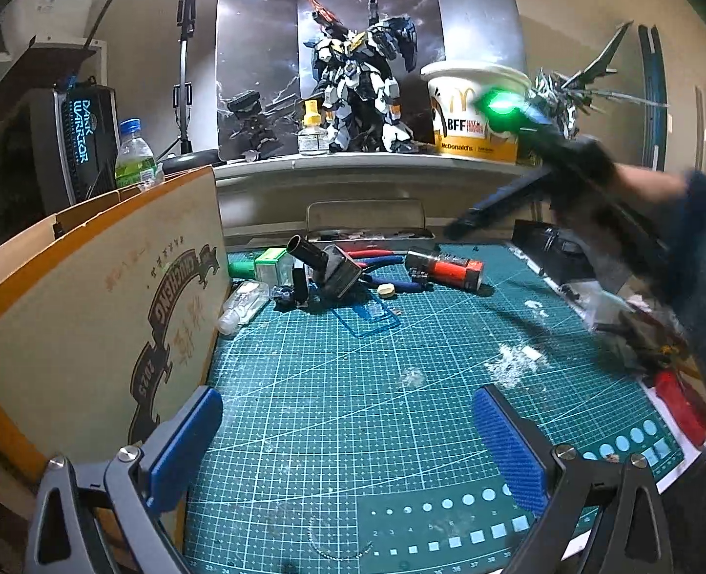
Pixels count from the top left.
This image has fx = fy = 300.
- depth reading for the spot at pixel (337, 143): 0.467m
- the spot at pixel (190, 132) distance from lens: 0.439m
- the cardboard box at (90, 317) camera range: 0.087m
- distance camera to the spot at pixel (188, 510): 0.123m
- the spot at pixel (330, 75) depth value: 0.416m
